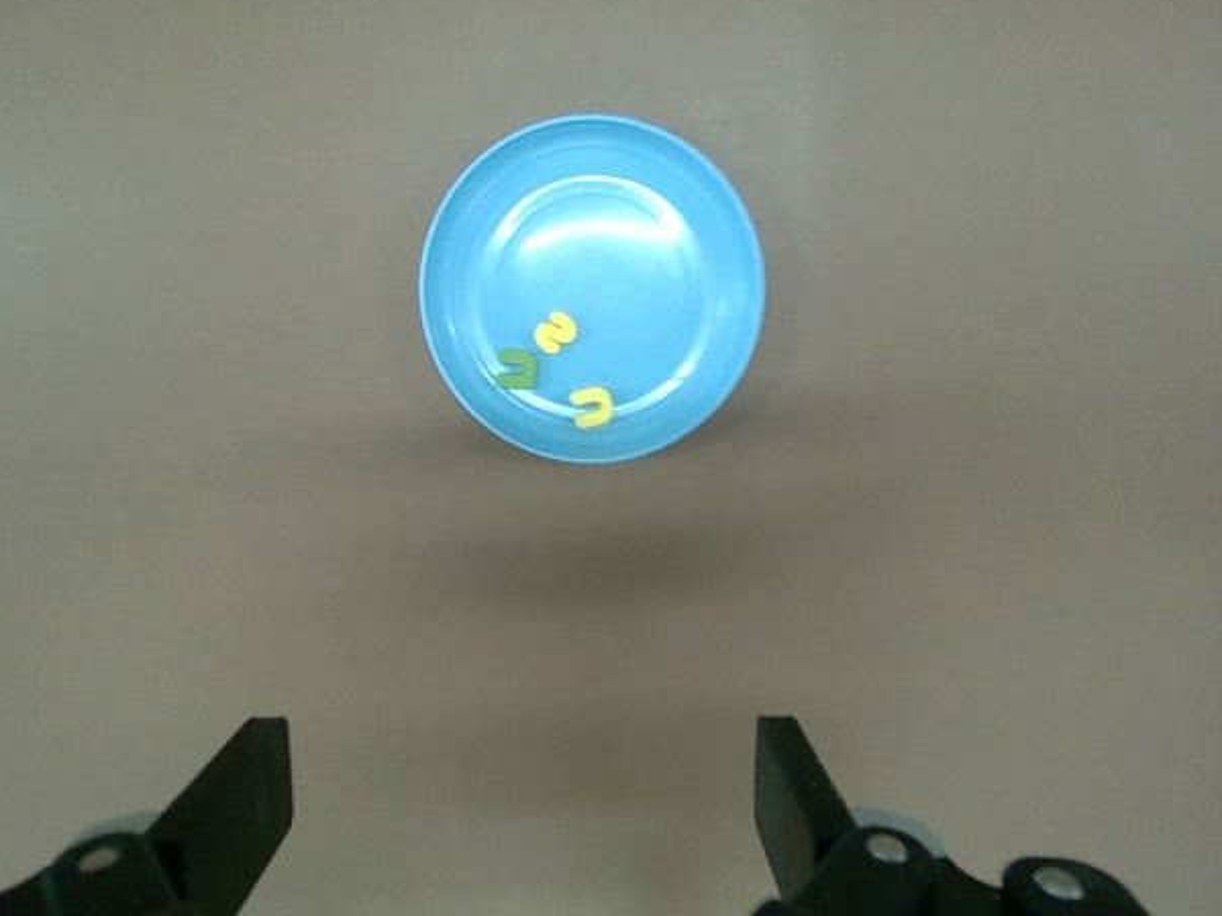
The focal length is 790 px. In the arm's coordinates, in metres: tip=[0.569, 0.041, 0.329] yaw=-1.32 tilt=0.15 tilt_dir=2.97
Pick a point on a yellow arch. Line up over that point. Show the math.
Yellow arch: pixel (596, 415)
Where the gripper would land: (591, 416)
Offset right in the picture ≈ 0.002 m
Offset up in the picture ≈ 0.000 m
Picture right, in the arm's axes = (cos(yaw), sin(yaw)) = (cos(-1.32), sin(-1.32)) = (0.248, -0.969)
Picture up, in the arm's axes = (-sin(yaw), cos(yaw)) = (0.969, 0.248)
Move = offset right × picture right + offset up × picture up = 0.002 × (0.248, -0.969) + 0.000 × (0.969, 0.248) = (0.000, -0.002) m
New position = tip + move = (0.569, 0.041) + (0.000, -0.002) = (0.569, 0.039) m
Distance to move = √(0.000² + (-0.002)²) = 0.002 m
Lined up before moving (within 0.02 m)? 0.002 < 0.02, so yes
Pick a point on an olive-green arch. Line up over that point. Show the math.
Olive-green arch: pixel (521, 370)
Where the gripper would land: (591, 416)
Offset right in the picture ≈ -0.043 m
Offset up in the picture ≈ 0.027 m
Picture right, in the arm's axes = (cos(yaw), sin(yaw)) = (cos(-1.32), sin(-1.32)) = (0.248, -0.969)
Picture up, in the arm's axes = (-sin(yaw), cos(yaw)) = (0.969, 0.248)
Move = offset right × picture right + offset up × picture up = -0.043 × (0.248, -0.969) + 0.027 × (0.969, 0.248) = (0.015, 0.048) m
New position = tip + move = (0.569, 0.041) + (0.015, 0.048) = (0.584, 0.089) m
Distance to move = √(0.015² + 0.048²) = 0.050 m
Lined up before moving (within 0.02 m)? 0.050 ≥ 0.02, so no
